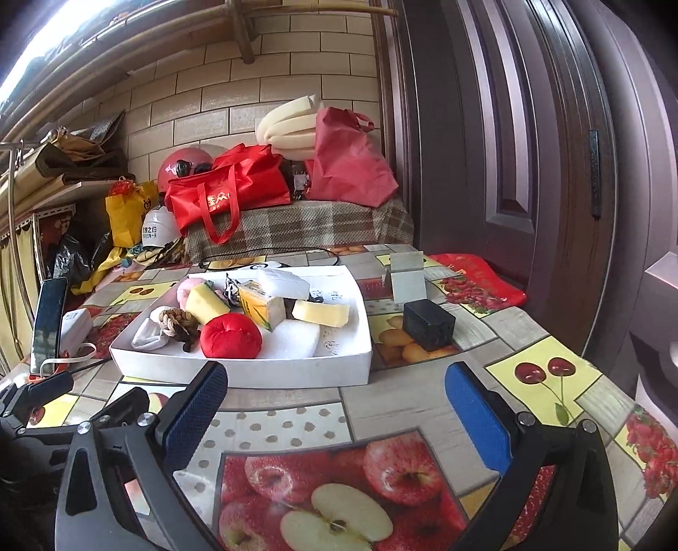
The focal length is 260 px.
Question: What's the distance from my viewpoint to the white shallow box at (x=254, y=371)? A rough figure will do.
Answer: That's 0.22m.

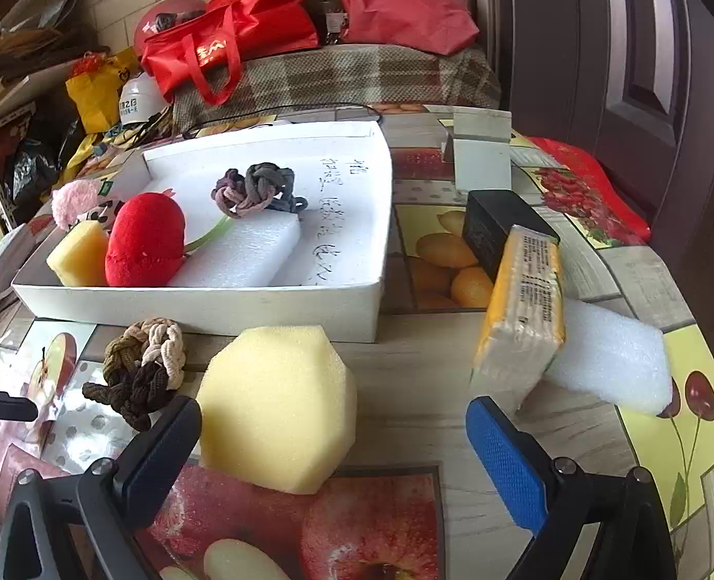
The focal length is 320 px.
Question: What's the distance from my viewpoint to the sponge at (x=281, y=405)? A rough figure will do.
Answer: That's 0.10m.

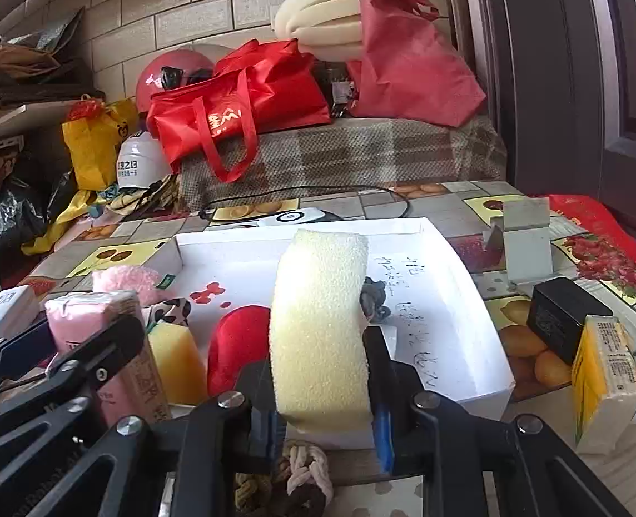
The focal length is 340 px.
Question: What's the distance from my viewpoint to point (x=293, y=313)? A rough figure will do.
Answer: That's 0.09m.

